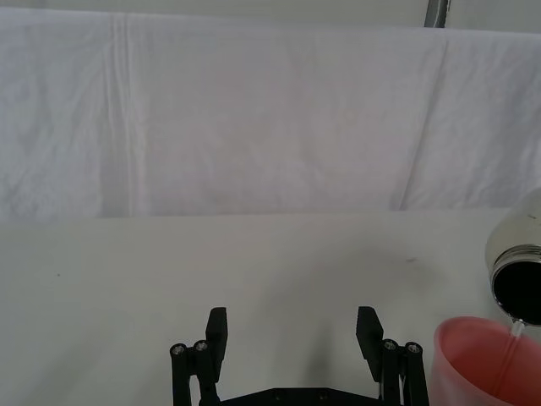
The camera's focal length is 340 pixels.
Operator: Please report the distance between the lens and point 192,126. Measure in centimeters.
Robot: Roughly 54.0 centimeters.
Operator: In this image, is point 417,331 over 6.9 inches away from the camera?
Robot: Yes.
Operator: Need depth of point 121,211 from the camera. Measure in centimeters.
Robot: Close to 59.2 centimeters.
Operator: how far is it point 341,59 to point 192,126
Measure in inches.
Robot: roughly 10.1 inches
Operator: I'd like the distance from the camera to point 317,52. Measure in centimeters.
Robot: Close to 50.8 centimeters.
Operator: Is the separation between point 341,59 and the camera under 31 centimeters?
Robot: No.
